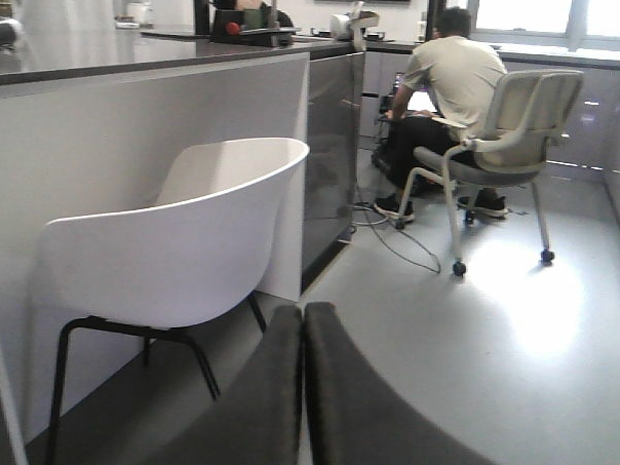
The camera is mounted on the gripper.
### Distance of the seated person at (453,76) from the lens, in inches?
88.5 in

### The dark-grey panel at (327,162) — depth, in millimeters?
1944 mm

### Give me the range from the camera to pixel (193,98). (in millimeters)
1325 mm

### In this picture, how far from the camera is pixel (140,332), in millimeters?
1016 mm

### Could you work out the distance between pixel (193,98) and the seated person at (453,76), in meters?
1.363 m

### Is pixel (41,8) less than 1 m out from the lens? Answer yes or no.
no

